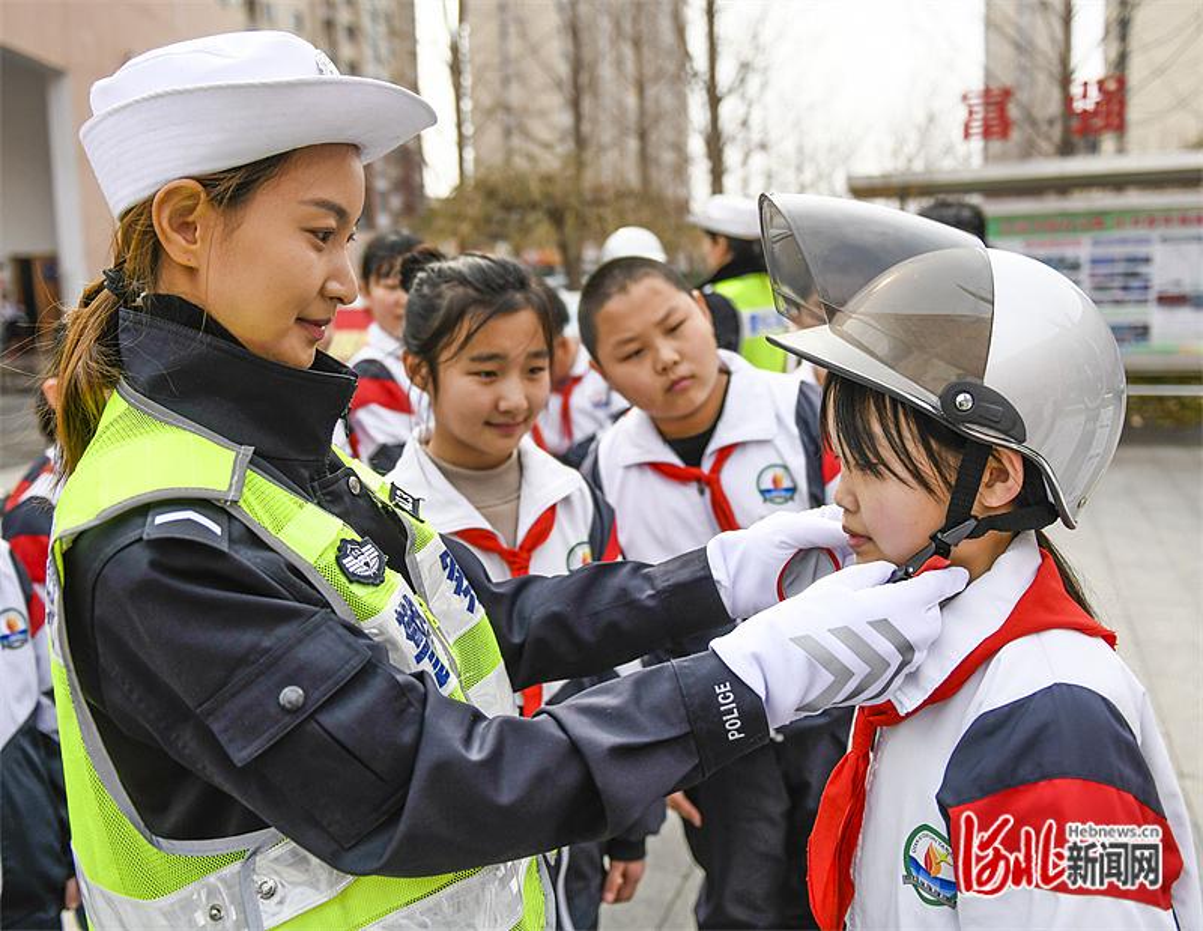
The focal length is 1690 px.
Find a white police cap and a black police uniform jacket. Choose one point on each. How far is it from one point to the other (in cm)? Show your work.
White police cap: pixel (233, 112), depth ≈ 124.5 cm
Black police uniform jacket: pixel (382, 716), depth ≈ 118.2 cm
Gap across the image ≈ 45.2 cm
Depth gap = 124.5 - 118.2 = 6.3 cm
Total distance = √(gap across the image² + depth gap²) = √(45.2² + 6.3²) = 45.6 cm
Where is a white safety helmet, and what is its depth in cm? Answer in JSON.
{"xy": [952, 333], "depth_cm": 138.1}
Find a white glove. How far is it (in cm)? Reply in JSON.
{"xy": [839, 641], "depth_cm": 127.3}
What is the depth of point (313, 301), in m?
1.313
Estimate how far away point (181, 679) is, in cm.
116.0
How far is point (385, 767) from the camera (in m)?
1.181
